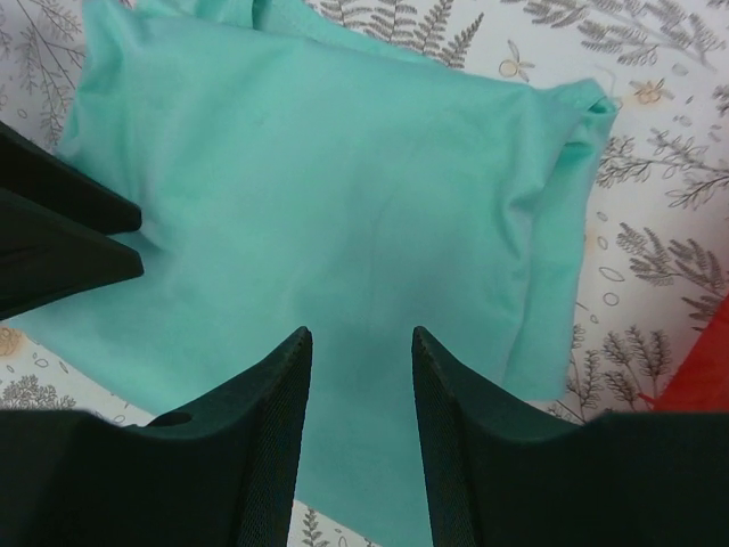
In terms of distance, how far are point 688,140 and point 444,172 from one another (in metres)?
0.111

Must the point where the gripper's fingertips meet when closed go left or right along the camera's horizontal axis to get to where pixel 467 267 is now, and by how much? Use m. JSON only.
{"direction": "right", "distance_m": 0.048}

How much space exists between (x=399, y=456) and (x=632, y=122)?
0.611ft

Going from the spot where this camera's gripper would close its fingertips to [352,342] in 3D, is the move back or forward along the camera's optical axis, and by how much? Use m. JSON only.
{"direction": "forward", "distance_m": 0.059}

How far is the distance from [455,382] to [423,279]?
0.113m

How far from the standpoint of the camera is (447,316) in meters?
0.203

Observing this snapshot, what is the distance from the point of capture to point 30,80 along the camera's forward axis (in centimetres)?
26.6

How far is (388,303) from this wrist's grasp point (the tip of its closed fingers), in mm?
61

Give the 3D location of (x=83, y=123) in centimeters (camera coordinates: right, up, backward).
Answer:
(-15.0, 8.3, -23.7)

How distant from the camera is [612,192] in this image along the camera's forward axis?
0.205 meters

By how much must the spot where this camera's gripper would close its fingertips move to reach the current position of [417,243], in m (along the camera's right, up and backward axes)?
(0.025, 0.035, -0.057)

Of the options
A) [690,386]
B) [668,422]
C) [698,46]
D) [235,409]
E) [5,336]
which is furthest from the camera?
[5,336]

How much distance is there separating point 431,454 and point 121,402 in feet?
0.697

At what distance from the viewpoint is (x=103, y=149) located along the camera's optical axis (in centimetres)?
23.8

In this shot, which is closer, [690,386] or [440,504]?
[440,504]

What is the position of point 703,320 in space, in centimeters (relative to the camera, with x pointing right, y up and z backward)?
(15.0, -1.9, -19.6)

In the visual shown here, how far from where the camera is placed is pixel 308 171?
8.52 inches

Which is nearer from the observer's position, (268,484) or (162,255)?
(268,484)

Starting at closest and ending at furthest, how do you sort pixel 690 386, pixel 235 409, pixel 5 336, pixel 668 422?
pixel 668 422 < pixel 235 409 < pixel 690 386 < pixel 5 336

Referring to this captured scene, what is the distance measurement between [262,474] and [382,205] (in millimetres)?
150

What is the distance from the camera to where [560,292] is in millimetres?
196

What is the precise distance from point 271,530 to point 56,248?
156 mm

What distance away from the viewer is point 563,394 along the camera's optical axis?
205 mm

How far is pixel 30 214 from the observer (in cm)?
16.9

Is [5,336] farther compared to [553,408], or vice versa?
[5,336]

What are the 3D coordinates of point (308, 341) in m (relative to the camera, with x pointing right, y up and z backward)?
(-0.017, -0.018, -0.132)

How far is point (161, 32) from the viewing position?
220 mm
